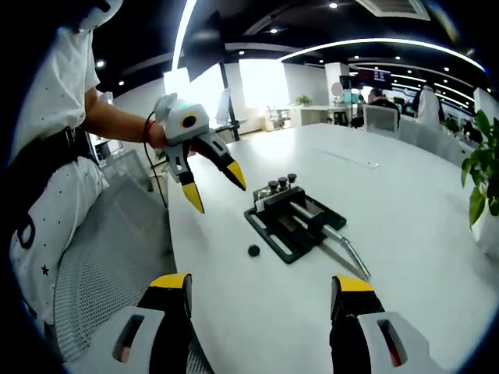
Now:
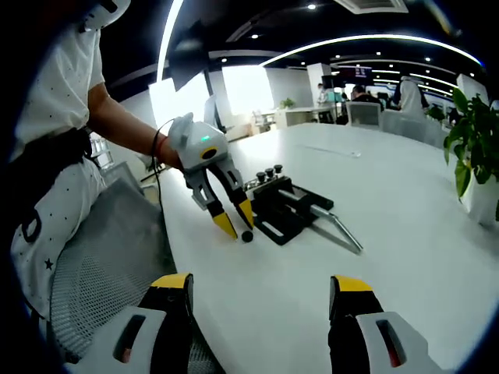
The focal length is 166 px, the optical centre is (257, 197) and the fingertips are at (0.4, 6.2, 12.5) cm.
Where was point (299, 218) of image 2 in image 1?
[310, 237]
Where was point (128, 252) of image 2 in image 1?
[130, 254]
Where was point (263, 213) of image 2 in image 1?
[272, 226]
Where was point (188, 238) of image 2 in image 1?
[193, 243]
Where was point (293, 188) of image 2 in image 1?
[306, 201]
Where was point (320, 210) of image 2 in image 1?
[332, 232]
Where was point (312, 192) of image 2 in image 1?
[325, 207]
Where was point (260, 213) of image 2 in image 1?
[269, 225]
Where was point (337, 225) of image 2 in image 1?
[349, 250]
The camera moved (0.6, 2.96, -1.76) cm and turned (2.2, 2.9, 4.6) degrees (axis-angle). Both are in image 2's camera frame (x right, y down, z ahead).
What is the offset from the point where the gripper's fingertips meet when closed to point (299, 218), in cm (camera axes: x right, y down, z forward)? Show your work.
Same point in image 1: (310, 237)
Lens distortion: too large to triangulate
Depth by eye: about 25.9 cm
Right of the camera: about 6.8 cm
Down from the camera: about 3.4 cm
From the fingertips = (right, down, depth) - fingertips = (6.8, 3.4, 25.9) - (0.4, 6.2, 12.5) = (6.4, -2.8, 13.4) cm
If I closed now, would that point be between the fingertips? no
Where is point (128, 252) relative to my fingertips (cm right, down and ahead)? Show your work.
Same point in image 1: (130, 254)
Lens distortion: too large to triangulate
Depth by eye: about 22.6 cm
Right of the camera: about -23.9 cm
Down from the camera: about 10.1 cm
From the fingertips = (right, down, depth) - fingertips = (-23.9, 10.1, 22.6) - (0.4, 6.2, 12.5) = (-24.3, 3.9, 10.1) cm
If I closed now, would that point be between the fingertips? no
